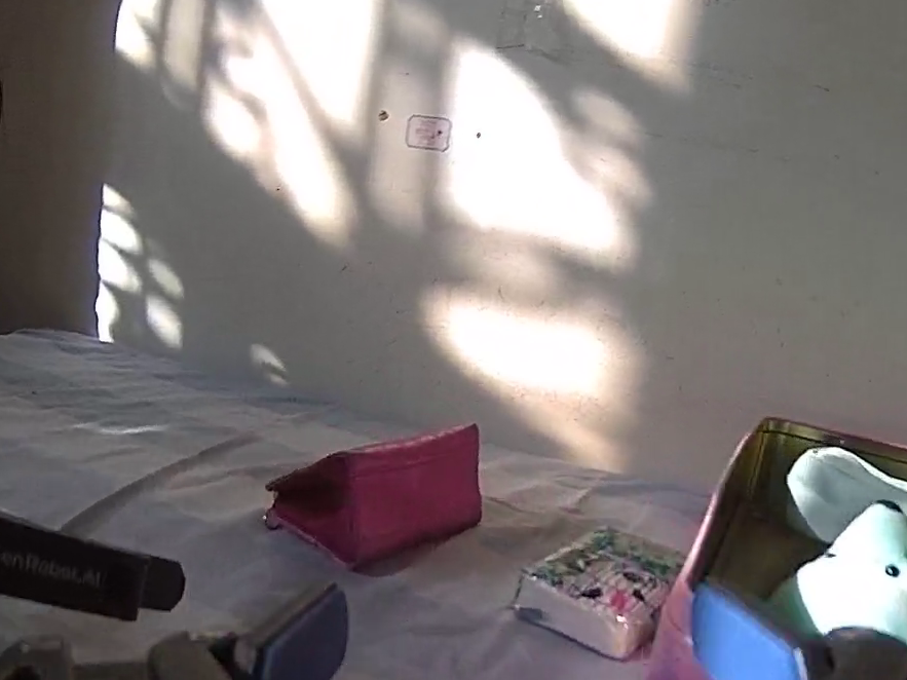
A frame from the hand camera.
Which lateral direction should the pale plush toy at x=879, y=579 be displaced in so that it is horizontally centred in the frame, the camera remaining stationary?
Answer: left
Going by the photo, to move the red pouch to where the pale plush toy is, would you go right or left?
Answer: right
